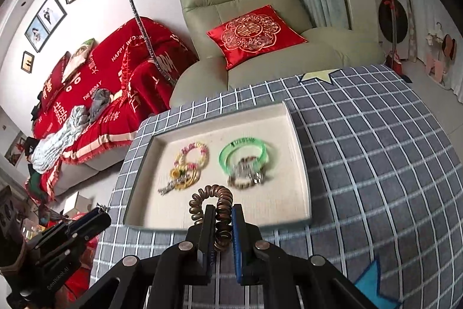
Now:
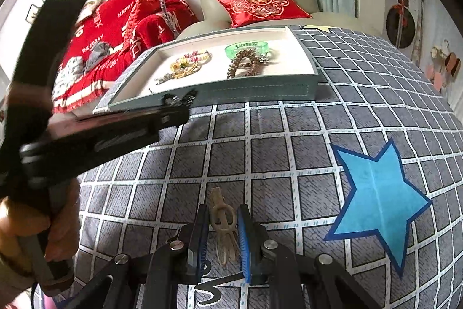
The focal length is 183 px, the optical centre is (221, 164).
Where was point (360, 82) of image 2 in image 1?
[361, 180]
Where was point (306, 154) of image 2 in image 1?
hidden
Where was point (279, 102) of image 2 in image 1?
[275, 233]
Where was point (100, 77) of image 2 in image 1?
[106, 130]
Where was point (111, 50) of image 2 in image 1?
[112, 96]
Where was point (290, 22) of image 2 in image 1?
[286, 54]
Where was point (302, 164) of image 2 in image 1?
hidden
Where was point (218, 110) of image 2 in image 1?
hidden
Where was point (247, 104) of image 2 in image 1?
hidden
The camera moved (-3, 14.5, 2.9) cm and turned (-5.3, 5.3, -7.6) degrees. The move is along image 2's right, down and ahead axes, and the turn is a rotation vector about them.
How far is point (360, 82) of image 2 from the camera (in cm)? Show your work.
Same point in image 1: (361, 180)
Lens distortion: too large to triangulate
Estimated depth ≈ 18.7 cm
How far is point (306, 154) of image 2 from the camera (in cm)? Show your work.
Same point in image 1: hidden, so can't triangulate
Estimated depth ≈ 15.3 cm
